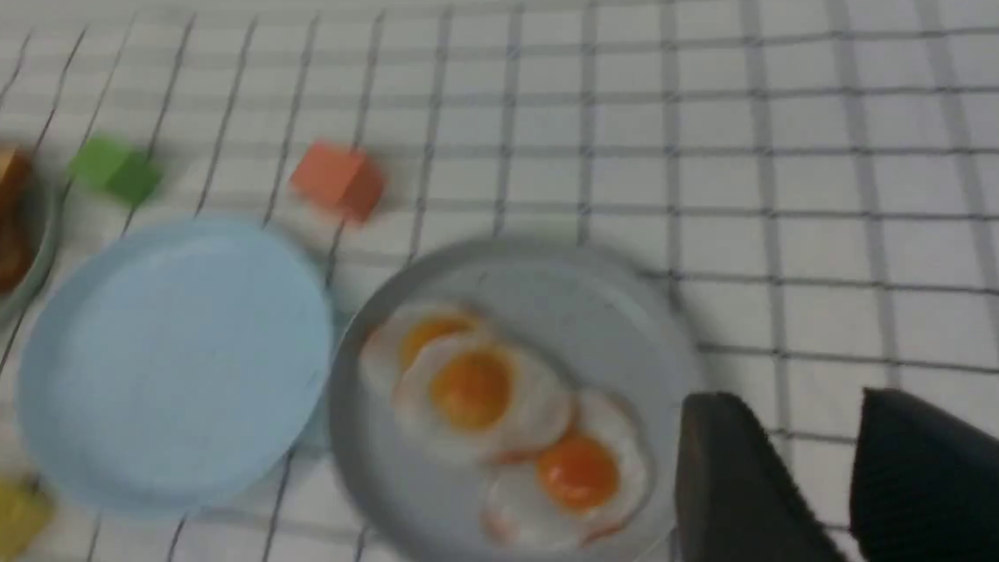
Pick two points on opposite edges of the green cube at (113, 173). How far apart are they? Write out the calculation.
Physical size ≈ 3.2 cm
Opposite edges: (104, 192), (128, 145)
Size in the image = √((128 - 104)² + (192 - 145)²) = 53 px
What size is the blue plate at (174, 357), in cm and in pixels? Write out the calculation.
Physical size ≈ 16.7 cm
Opposite edges: (155, 514), (194, 220)
Size in the image = √((194 - 155)² + (514 - 220)²) = 297 px
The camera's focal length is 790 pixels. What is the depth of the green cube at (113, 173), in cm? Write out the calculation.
Distance from the camera = focal length × physical size / size in the image = 790 × 3.2 / 53 = 47.7 cm
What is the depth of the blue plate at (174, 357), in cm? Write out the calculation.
Distance from the camera = focal length × physical size / size in the image = 790 × 16.7 / 297 = 44.4 cm
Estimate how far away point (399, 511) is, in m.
0.38
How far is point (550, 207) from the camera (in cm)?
44.6
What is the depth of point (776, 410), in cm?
37.0
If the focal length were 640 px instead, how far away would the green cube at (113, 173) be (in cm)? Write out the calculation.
Distance from the camera = focal length × physical size / size in the image = 640 × 3.2 / 53 = 38.6 cm
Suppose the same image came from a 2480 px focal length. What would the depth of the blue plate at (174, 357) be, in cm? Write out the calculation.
Distance from the camera = focal length × physical size / size in the image = 2480 × 16.7 / 297 = 139.4 cm
